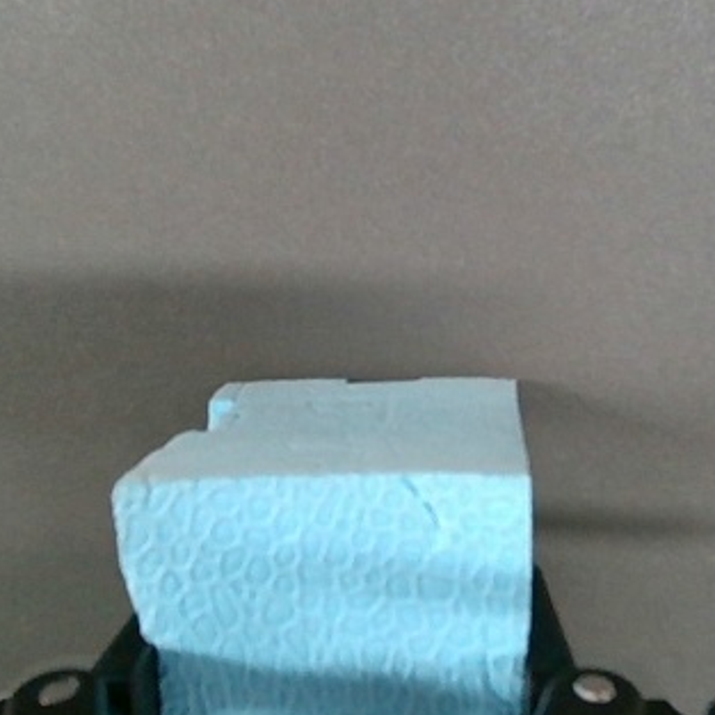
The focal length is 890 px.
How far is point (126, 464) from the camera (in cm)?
19.1
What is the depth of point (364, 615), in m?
0.121
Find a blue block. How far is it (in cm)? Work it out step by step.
Pixel: (327, 547)
Edge pixels: (140, 616), (528, 616)
Span in the image = 528 − 140 = 388 px
Physical span ≈ 5.4 cm
Depth = focal length × physical span / span in the image = 890 × 5.4 / 388 = 12.4 cm
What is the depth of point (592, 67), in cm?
17.0
